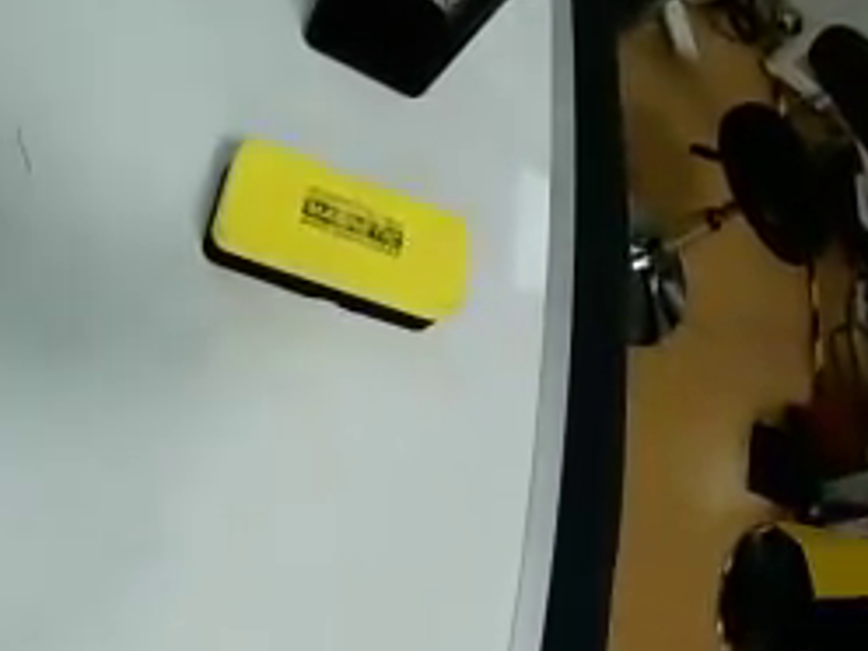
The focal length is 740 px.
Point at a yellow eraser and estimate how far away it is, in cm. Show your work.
Pixel: (330, 236)
Endpoints: (218, 194), (462, 280)
Span in pixels = √((462 − 218)² + (280 − 194)²) = 259 px
Physical span ≈ 11.0 cm
Distance = focal length × physical span ÷ span in pixels = 740 × 11.0 ÷ 259 = 31.4 cm
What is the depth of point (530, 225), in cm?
38.5
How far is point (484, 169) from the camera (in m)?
0.388
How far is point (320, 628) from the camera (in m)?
0.254
